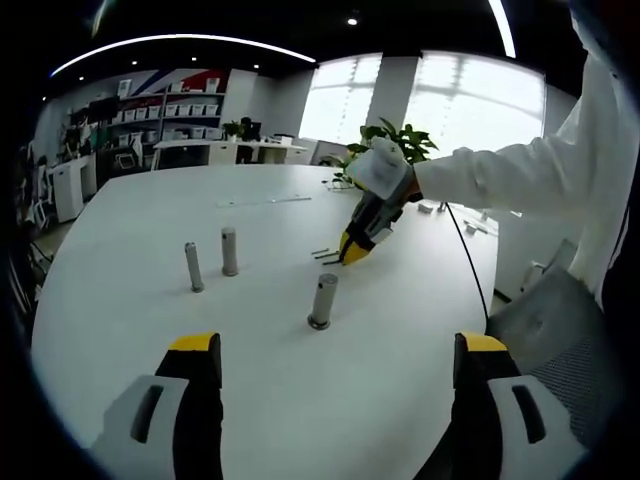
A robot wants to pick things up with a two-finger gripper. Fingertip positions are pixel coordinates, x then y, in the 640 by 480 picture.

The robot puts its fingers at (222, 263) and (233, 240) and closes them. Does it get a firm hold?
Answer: Yes

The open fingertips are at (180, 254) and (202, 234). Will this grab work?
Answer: No

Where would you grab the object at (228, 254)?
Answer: [[214, 251], [243, 250]]

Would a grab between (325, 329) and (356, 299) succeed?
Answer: No

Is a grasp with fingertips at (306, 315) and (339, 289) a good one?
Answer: Yes

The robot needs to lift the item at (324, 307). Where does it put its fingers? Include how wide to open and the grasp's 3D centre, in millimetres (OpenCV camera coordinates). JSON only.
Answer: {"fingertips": [[311, 289], [337, 312]], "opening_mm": 43, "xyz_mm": [-10, 60, 220]}

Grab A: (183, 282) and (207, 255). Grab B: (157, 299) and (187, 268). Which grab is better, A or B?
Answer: A

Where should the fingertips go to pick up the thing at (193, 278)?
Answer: [[170, 270], [216, 263]]

